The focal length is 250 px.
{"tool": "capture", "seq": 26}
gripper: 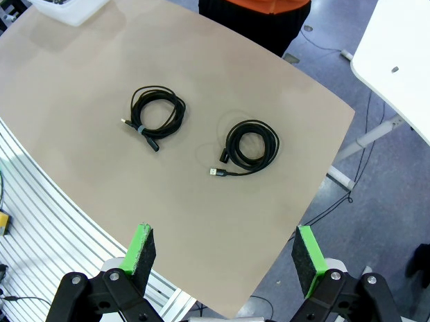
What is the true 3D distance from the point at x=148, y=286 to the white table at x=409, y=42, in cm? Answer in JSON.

{"result_cm": 128}

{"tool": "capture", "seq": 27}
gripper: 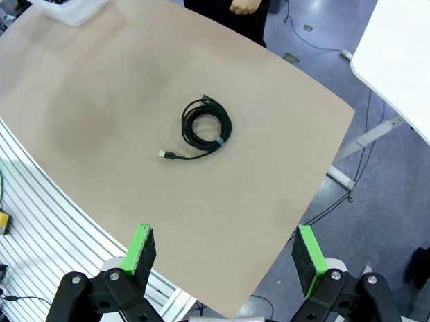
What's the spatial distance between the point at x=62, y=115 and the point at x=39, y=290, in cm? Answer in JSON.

{"result_cm": 53}

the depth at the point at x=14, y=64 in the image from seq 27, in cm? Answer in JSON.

{"result_cm": 59}

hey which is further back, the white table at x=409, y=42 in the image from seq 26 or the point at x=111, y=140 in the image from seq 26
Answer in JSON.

{"result": "white table at x=409, y=42 in the image from seq 26"}

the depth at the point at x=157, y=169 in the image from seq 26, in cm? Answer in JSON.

{"result_cm": 53}

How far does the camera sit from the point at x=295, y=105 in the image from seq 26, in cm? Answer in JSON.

{"result_cm": 59}

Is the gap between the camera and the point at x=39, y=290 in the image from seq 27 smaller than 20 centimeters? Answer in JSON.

{"result": false}

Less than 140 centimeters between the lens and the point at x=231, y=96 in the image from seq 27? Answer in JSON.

{"result": true}

